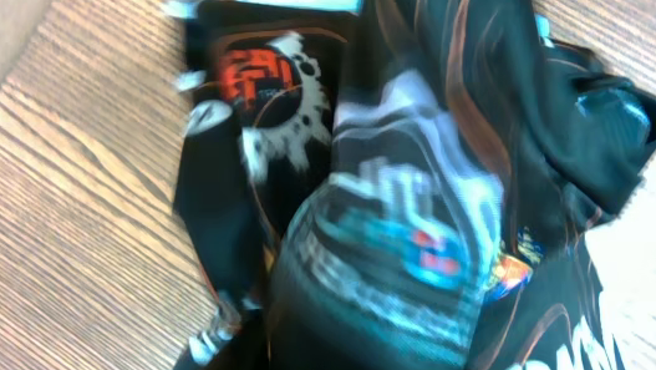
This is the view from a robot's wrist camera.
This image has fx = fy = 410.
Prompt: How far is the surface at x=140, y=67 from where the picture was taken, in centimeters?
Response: 24.6 centimeters

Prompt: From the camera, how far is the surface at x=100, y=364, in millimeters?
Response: 249 millimeters

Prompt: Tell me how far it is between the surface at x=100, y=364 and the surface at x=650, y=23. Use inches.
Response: 14.8 inches

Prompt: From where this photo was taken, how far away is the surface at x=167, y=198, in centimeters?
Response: 24.4 centimeters

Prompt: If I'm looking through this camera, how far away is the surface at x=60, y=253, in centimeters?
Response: 25.1 centimeters

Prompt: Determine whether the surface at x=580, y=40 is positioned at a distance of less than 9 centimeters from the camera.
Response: no

